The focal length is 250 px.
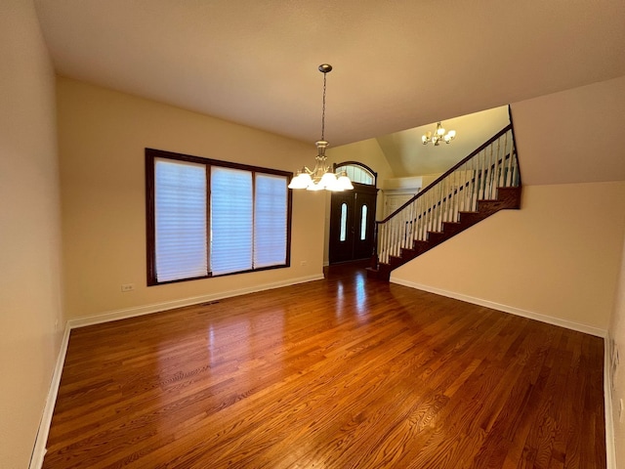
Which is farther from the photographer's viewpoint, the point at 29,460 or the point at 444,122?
the point at 444,122

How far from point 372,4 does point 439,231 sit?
4.06 meters

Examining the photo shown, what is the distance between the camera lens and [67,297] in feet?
9.75

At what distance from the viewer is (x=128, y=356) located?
2492mm

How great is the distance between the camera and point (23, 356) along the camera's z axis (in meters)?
1.33

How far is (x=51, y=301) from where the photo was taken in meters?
2.09

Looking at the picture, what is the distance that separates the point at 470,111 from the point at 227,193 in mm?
3634

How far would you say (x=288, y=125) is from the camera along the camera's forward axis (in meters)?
4.07

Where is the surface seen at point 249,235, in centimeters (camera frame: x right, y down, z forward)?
(-110, 3, 443)

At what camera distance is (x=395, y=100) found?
10.0 ft

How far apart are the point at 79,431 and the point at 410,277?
5.05m

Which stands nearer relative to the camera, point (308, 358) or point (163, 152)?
point (308, 358)

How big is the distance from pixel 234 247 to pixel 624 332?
14.1ft

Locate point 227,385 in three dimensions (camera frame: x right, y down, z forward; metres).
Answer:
(-0.72, 1.27, 2.13)

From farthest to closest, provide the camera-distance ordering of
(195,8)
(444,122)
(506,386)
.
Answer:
(444,122), (506,386), (195,8)

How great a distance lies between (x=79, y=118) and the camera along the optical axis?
9.48ft

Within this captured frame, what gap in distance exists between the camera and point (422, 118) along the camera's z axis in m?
3.60

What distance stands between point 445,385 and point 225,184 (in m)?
3.79

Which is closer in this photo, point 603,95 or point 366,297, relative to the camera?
point 603,95

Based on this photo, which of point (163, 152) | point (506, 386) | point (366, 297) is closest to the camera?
point (506, 386)

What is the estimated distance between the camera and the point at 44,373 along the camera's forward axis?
175 cm

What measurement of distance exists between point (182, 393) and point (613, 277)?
16.6ft

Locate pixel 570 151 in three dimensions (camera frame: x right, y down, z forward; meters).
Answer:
(3.14, -1.00, 3.09)
